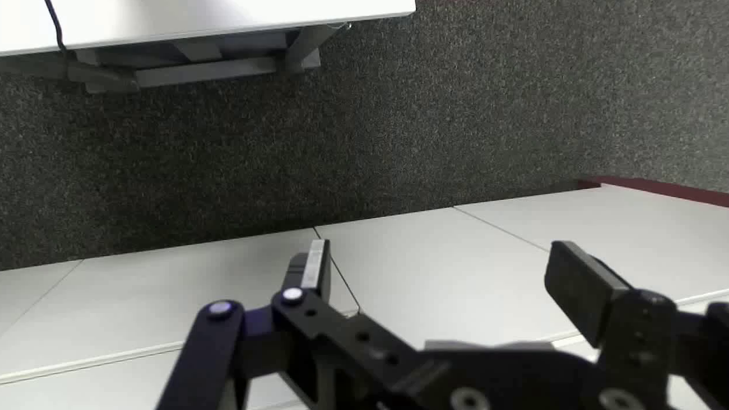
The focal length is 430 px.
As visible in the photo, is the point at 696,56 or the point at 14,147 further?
the point at 696,56

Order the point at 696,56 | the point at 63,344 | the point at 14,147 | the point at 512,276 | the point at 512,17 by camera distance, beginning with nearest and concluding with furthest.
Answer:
the point at 63,344, the point at 512,276, the point at 14,147, the point at 512,17, the point at 696,56

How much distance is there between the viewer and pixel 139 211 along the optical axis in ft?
4.377

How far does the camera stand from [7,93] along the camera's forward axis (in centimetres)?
118.3

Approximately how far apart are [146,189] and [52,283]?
38.7 cm

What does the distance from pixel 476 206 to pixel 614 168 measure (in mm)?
612

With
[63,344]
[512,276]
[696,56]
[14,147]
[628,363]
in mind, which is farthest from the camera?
[696,56]

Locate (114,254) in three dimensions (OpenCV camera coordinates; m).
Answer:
(-0.751, 0.150, 1.284)

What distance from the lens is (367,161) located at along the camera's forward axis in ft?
4.674

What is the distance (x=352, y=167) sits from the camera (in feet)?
4.672

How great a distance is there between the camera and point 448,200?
149.8 cm

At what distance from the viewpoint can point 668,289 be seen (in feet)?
2.399

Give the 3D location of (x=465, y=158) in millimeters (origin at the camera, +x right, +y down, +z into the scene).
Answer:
(349, -162, 1471)

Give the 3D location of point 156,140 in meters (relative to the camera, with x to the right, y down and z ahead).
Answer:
(-0.629, -0.196, 1.294)

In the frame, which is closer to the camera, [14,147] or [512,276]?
[512,276]

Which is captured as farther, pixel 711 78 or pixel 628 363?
pixel 711 78

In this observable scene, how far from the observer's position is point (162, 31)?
0.505 meters

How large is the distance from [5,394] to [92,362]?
4.05 inches

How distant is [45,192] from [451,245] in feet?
3.885

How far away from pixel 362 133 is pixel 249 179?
39.7 centimetres

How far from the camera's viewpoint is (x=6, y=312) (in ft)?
2.863

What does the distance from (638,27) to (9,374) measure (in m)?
1.920

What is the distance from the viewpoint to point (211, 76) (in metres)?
1.257
